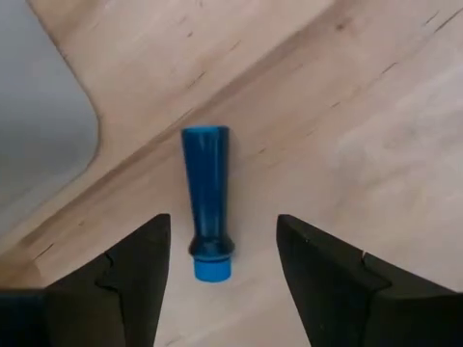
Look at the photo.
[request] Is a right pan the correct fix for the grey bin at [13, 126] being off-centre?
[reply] no
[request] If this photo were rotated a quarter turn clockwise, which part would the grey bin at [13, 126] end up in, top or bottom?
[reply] top
